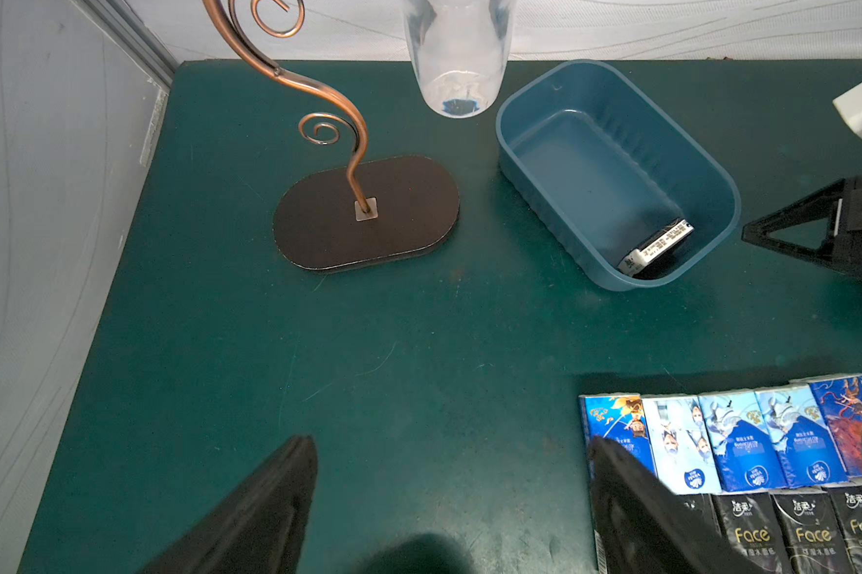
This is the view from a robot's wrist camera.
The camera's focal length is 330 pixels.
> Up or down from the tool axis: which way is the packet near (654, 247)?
down
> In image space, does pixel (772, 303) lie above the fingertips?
yes
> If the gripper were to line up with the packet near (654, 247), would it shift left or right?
right
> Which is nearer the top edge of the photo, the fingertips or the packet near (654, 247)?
the packet near (654, 247)
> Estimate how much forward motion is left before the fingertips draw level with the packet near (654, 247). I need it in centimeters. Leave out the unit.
24.3
